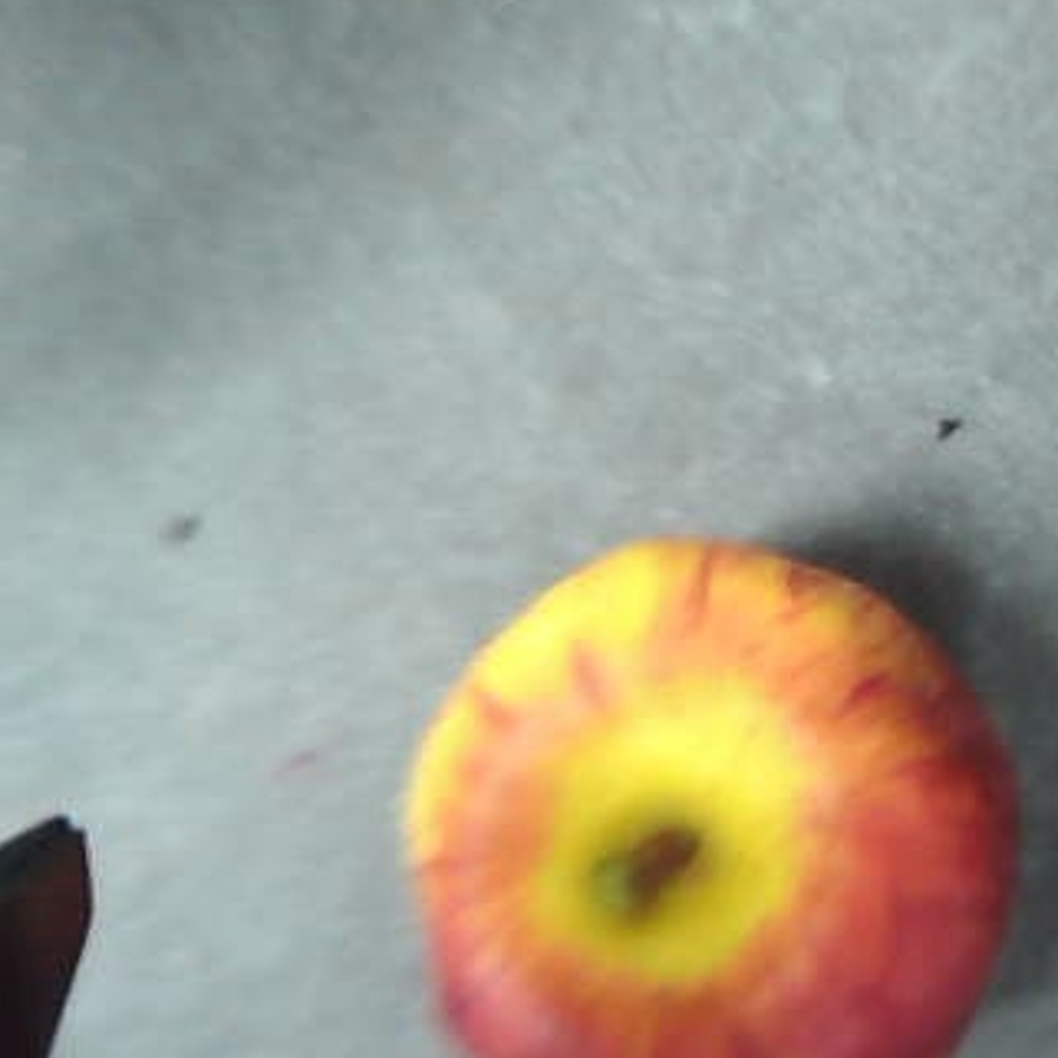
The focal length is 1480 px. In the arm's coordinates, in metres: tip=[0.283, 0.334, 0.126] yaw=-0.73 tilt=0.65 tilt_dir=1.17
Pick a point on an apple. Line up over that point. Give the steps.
Apple: at (706, 858)
Spot straight below the gripper: (714, 861)
Offset right in the image ≈ -0.001 m
Offset up in the image ≈ 0.001 m
Image right, in the arm's axes = (cos(yaw), sin(yaw)) = (cos(-0.73), sin(-0.73)) = (0.745, -0.667)
Image up, in the arm's axes = (-sin(yaw), cos(yaw)) = (0.667, 0.745)
Move = offset right · image right + offset up · image up = -0.001 · (0.745, -0.667) + 0.001 · (0.667, 0.745) = (0.000, 0.001) m
New position = tip + move = (0.283, 0.334) + (0.000, 0.001) = (0.283, 0.335) m
Length of the move = √(0.000² + 0.001²) = 0.001 m
Lined up to begin with (within 0.02 m)? 0.001 < 0.02, so yes
